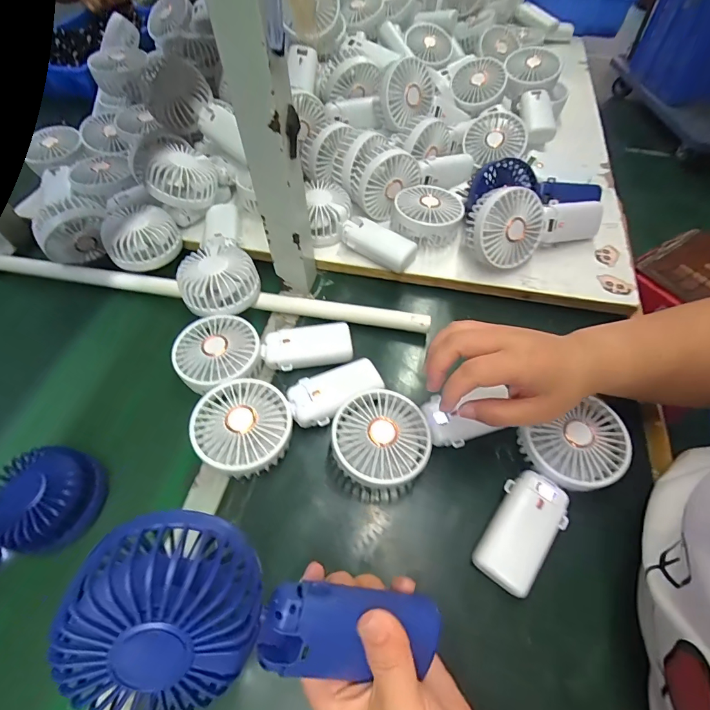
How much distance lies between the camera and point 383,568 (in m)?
0.329

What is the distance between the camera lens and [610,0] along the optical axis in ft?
2.601

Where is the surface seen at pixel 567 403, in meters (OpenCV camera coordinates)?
(0.158, 0.036, 0.289)

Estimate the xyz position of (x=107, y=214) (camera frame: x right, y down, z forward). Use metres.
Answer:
(-0.310, -0.176, 0.488)

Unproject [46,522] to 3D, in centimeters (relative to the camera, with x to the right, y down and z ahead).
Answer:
(-25.2, 13.7, 31.7)

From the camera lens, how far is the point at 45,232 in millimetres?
464

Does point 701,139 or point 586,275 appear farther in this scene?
point 701,139

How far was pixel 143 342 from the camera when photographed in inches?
20.34

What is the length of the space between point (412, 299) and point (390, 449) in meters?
0.226

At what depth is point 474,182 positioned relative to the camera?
48.1cm

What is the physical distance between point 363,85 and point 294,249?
29.2cm

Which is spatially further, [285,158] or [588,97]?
[588,97]

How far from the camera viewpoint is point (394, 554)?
1.097 feet

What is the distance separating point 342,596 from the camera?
20.5 cm

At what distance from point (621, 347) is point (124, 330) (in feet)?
1.806

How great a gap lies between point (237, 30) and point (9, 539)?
0.427 meters

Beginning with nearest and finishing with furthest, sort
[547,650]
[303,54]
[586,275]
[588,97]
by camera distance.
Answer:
1. [547,650]
2. [586,275]
3. [303,54]
4. [588,97]

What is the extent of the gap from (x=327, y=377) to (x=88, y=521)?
24.8 centimetres

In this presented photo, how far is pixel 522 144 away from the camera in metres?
0.556

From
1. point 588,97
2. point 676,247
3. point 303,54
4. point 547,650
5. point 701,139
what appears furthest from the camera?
point 701,139

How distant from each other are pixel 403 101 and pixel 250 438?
47.7 cm

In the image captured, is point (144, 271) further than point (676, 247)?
No

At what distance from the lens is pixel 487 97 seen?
60.0 cm
